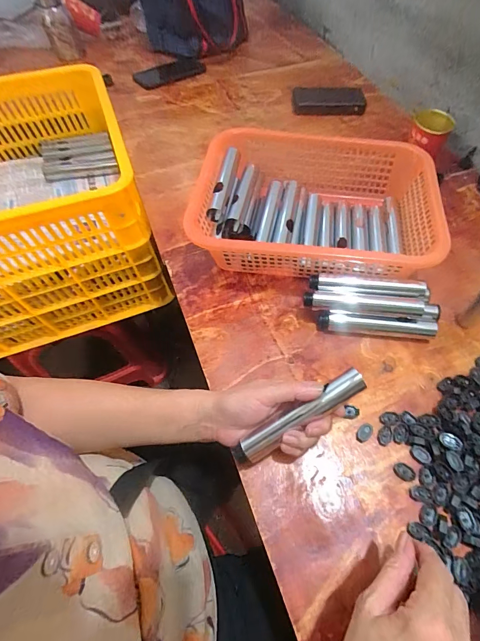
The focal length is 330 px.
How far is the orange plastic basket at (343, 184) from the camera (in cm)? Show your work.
Edges: (183, 216), (451, 240)
True size ≈ 40.7 cm
Size in the image = √((451 - 183)² + (240 - 216)²) = 269 px
Depth = focal length × true size / size in the image = 330 × 40.7 / 269 = 49.9 cm
